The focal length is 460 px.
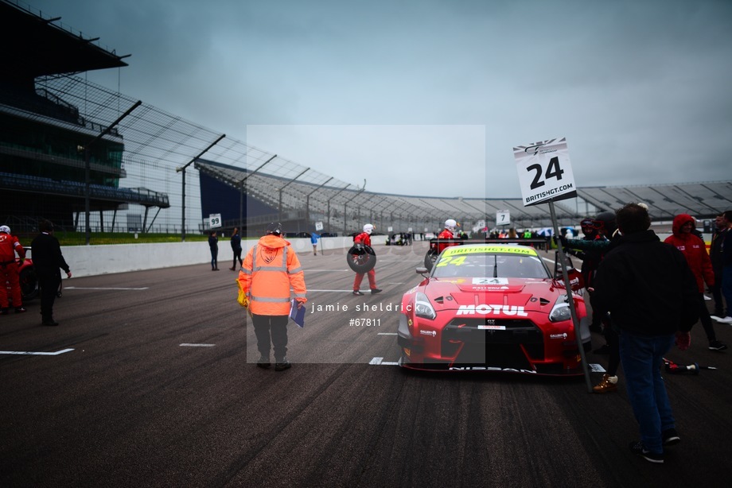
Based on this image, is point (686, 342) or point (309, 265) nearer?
point (686, 342)

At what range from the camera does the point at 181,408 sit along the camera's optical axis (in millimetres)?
3727

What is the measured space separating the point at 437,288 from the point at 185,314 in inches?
197

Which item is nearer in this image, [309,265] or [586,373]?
[586,373]

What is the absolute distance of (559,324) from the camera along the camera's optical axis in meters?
4.12

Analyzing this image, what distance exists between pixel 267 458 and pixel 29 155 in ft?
74.7

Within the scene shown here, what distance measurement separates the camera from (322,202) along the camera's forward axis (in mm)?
36969

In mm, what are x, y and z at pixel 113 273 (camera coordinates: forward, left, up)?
(15914, 8772, -1008)

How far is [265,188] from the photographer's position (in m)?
36.6

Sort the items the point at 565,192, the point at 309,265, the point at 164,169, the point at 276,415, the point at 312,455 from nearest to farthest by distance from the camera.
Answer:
1. the point at 312,455
2. the point at 276,415
3. the point at 565,192
4. the point at 164,169
5. the point at 309,265

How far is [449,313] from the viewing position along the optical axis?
4273 millimetres

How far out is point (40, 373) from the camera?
473 cm

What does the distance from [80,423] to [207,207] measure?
61.0 feet

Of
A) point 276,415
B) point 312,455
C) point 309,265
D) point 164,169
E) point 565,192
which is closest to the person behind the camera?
point 312,455

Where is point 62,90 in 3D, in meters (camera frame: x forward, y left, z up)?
(14.47, 9.58, 4.86)

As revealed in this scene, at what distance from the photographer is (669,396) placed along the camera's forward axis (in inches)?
151

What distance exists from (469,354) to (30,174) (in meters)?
19.3

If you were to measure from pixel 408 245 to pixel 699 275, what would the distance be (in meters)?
41.1

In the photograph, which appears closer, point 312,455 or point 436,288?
point 312,455

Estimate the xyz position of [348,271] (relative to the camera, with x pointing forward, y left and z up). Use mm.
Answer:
(16250, 607, -973)

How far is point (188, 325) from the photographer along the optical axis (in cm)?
705

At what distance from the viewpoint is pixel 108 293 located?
1084cm

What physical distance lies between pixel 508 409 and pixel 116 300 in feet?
29.5
